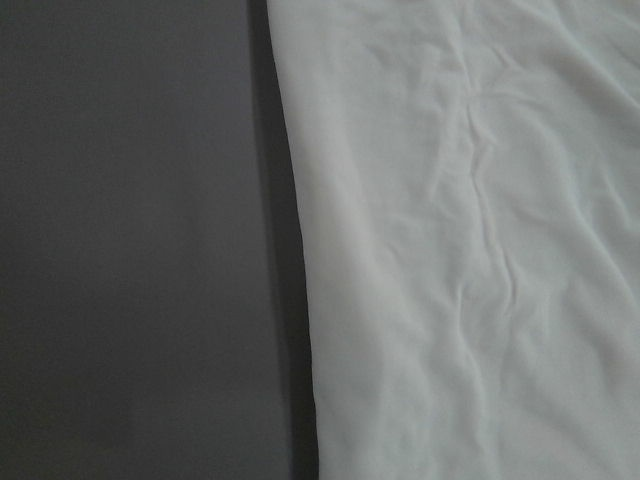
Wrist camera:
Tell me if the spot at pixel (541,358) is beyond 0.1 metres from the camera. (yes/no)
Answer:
yes
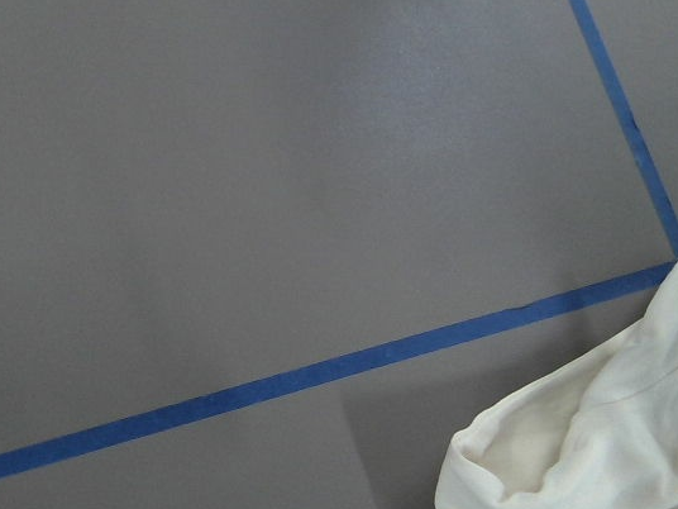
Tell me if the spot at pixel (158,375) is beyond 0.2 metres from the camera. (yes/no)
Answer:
yes
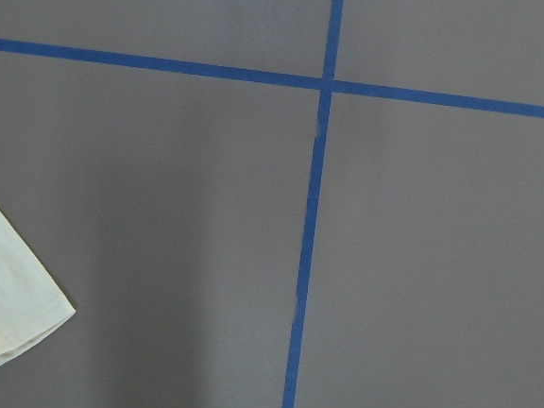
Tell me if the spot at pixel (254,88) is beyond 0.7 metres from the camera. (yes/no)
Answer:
no
